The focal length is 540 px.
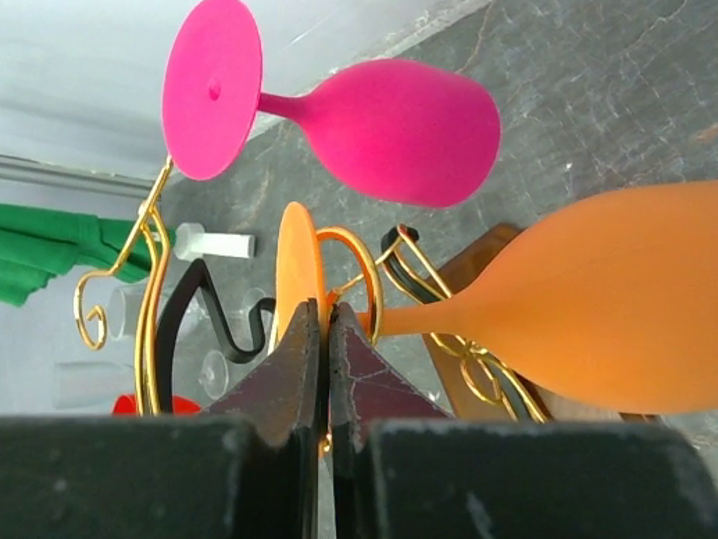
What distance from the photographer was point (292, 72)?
22.33 inches

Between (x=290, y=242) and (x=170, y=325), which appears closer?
(x=290, y=242)

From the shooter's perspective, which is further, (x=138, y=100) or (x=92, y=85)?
(x=138, y=100)

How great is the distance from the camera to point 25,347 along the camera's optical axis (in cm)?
83.4

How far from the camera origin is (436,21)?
1.590 feet

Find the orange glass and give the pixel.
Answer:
(638, 292)

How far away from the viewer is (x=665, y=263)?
15.6 cm

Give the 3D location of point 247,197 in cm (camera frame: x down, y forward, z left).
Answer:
(-9.7, 72.5, 15.0)

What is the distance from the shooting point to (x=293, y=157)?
0.651 metres

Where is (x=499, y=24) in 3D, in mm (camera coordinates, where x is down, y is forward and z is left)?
(-204, 450, -116)

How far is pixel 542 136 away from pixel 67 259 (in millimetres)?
537

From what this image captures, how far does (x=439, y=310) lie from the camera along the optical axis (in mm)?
167

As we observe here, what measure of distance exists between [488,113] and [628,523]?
28.6cm

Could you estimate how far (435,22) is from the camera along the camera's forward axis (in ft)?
1.597

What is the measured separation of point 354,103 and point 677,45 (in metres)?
0.237

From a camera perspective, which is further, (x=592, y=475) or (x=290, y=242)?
(x=290, y=242)

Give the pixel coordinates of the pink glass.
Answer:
(403, 132)

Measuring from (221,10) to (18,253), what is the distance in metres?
0.514

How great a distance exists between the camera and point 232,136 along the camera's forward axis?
0.202 m
